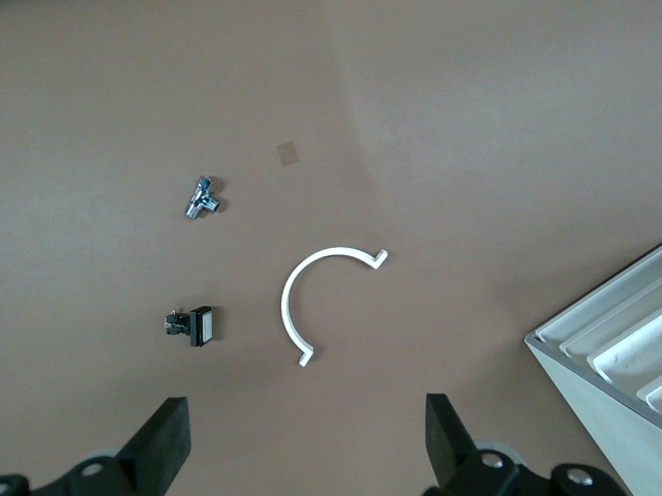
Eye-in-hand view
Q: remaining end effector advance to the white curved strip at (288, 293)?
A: 0.389m along the approach axis.
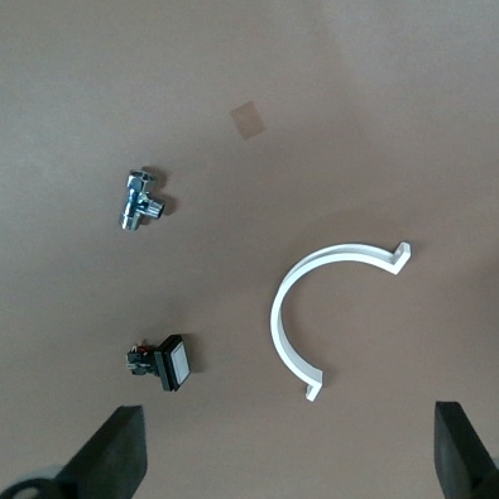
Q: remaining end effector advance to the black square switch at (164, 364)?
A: 0.327m along the approach axis.
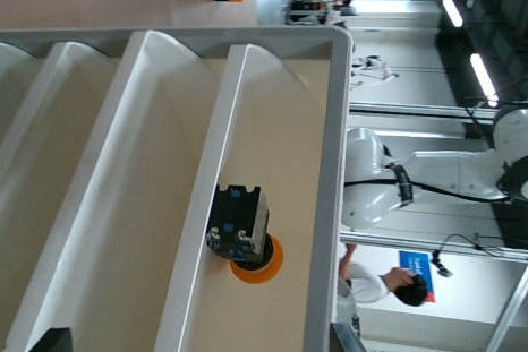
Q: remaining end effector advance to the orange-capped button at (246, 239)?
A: 0.065m along the approach axis.
